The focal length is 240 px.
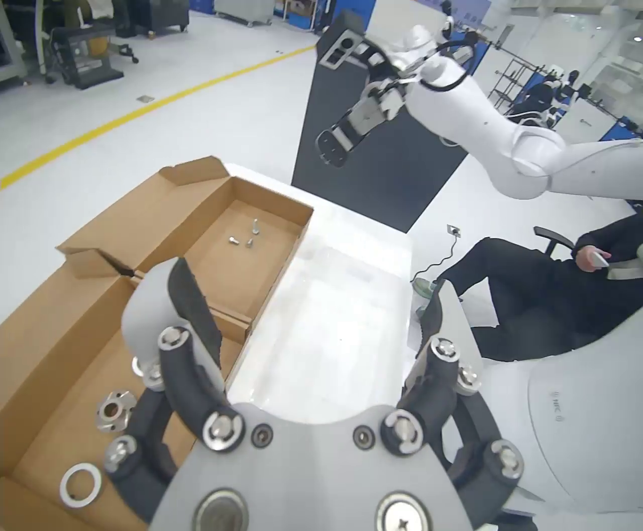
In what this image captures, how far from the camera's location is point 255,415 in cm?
6.1

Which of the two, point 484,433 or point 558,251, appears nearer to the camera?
point 484,433

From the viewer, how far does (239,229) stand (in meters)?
0.565

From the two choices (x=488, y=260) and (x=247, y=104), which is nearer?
(x=488, y=260)

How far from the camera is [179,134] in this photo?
191.2 cm

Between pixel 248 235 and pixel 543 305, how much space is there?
4.007 feet

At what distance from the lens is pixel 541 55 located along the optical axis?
436.6 cm

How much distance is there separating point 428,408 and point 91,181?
6.688 feet

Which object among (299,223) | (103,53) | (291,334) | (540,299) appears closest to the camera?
(291,334)

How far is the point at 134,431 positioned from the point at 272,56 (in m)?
4.994

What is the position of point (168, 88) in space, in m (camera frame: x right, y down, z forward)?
(-1.468, -1.815, 2.294)

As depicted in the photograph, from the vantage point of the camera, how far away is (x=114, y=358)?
358 mm

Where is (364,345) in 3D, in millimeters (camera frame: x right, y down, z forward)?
(100, 149, 470)

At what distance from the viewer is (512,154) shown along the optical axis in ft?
1.389

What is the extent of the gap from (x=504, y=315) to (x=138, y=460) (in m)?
1.329

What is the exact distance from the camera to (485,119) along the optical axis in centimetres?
41.1

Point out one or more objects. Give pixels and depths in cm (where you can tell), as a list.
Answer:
- flanged hub (112, 411): 31.8 cm
- flat ring (80, 485)

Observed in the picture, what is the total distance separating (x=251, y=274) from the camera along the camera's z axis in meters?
0.502
